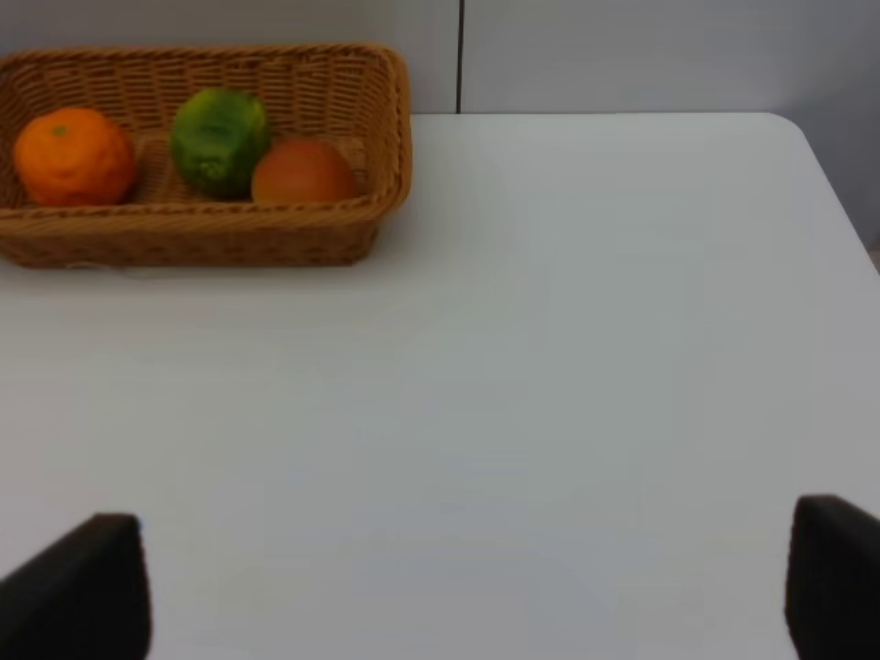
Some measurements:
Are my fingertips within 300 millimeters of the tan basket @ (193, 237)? no
